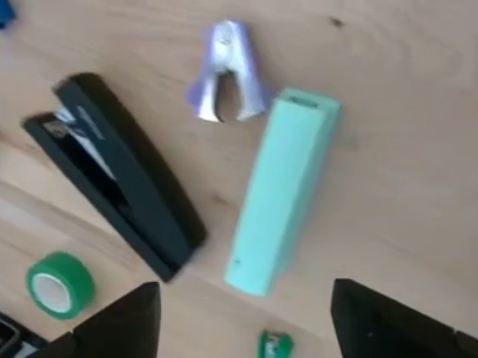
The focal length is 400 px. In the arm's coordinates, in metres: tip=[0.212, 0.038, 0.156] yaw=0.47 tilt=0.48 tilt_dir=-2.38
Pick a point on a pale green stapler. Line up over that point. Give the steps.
Pale green stapler: pixel (302, 119)
Where the gripper would land: (348, 142)
Offset right in the picture ~ -0.021 m
Offset up in the picture ~ 0.018 m
Picture right, in the arm's axes = (cos(yaw), sin(yaw)) = (cos(0.47), sin(0.47)) = (0.892, 0.453)
Picture up, in the arm's axes = (-sin(yaw), cos(yaw)) = (-0.453, 0.892)
Move = offset right * picture right + offset up * picture up = -0.021 * (0.892, 0.453) + 0.018 * (-0.453, 0.892) = (-0.027, 0.007) m
Target = tip + move = (0.212, 0.038) + (-0.027, 0.007) = (0.185, 0.045) m
Distance to move = sqrt((-0.027)**2 + 0.007**2) = 0.028 m
Lined up to begin with (within 0.02 m)? 0.028 >= 0.02, so no
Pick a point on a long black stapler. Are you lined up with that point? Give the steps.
Long black stapler: pixel (89, 136)
Where the gripper would land: (348, 142)
Offset right in the picture ~ -0.165 m
Offset up in the picture ~ -0.008 m
Picture right, in the arm's axes = (cos(yaw), sin(yaw)) = (cos(0.47), sin(0.47)) = (0.892, 0.453)
Picture up, in the arm's axes = (-sin(yaw), cos(yaw)) = (-0.453, 0.892)
Move = offset right * picture right + offset up * picture up = -0.165 * (0.892, 0.453) + (-0.008) * (-0.453, 0.892) = (-0.144, -0.082) m
Target = tip + move = (0.212, 0.038) + (-0.144, -0.082) = (0.068, -0.044) m
Distance to move = sqrt((-0.144)**2 + (-0.082)**2) = 0.166 m
Lined up (within 0.02 m)? 0.166 >= 0.02, so no
